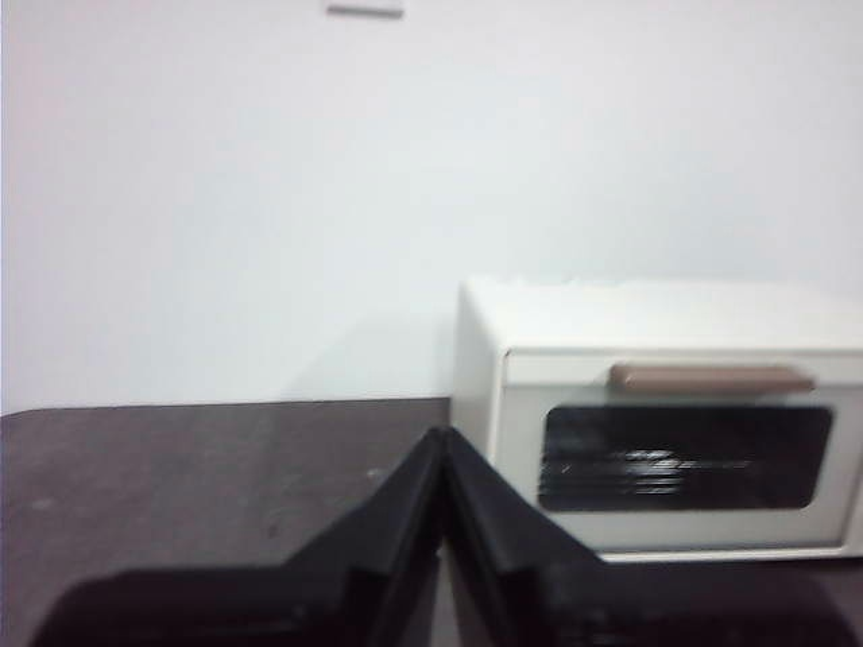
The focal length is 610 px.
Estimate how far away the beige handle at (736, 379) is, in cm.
40.9
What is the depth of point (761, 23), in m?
0.721
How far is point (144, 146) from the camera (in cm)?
66.8
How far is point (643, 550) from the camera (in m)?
0.473
